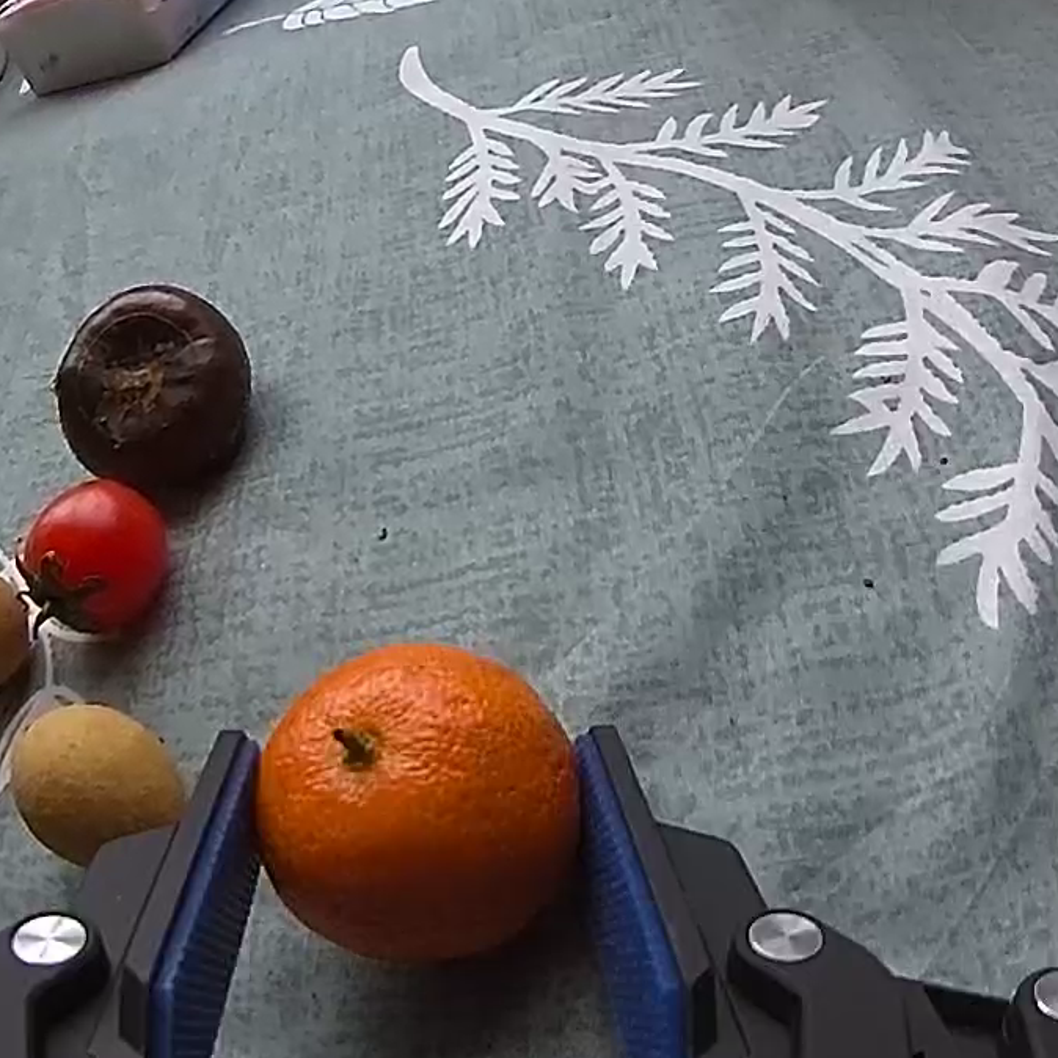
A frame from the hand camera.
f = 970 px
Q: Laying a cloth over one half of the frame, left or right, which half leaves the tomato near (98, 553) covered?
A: left
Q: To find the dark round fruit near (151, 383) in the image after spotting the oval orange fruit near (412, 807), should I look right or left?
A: left
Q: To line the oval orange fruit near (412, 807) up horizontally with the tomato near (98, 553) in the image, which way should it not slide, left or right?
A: right
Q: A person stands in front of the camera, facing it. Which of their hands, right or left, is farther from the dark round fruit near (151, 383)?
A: left
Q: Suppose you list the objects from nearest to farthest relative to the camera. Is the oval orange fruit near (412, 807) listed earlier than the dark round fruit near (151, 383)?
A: yes
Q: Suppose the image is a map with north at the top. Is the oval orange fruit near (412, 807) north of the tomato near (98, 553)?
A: no
